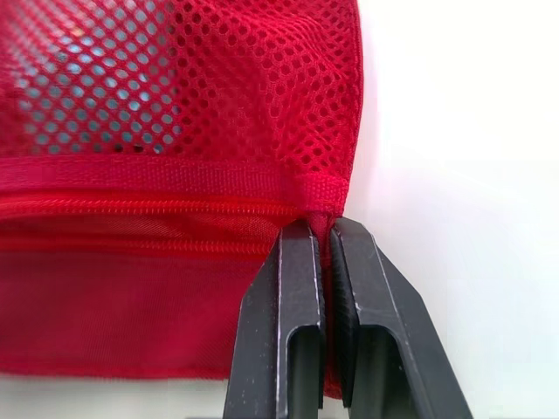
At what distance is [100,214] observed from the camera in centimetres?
9.3

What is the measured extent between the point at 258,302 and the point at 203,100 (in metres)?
0.068

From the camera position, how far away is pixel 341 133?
0.337 feet

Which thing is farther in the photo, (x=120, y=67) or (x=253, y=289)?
(x=120, y=67)

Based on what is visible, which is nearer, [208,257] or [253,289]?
[253,289]

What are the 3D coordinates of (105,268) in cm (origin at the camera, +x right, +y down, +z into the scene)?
(-5.4, 1.8, 10.5)

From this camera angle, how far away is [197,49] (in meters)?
0.103

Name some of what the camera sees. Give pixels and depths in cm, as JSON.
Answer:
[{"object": "pouch", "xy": [175, 131], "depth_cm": 10.3}]

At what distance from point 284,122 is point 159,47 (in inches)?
1.79

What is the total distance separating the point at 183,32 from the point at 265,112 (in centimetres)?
3.6

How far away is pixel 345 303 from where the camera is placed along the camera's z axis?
0.209 ft

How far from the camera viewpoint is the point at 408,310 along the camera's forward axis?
6.2 cm

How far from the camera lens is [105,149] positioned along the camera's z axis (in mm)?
102

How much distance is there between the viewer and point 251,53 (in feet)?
0.332

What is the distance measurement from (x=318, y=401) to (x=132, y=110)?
93 mm

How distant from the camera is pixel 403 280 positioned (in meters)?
0.067

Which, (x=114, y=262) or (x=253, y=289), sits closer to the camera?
(x=253, y=289)

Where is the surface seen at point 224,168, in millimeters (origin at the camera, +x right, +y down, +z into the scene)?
(-16, -13, 100)
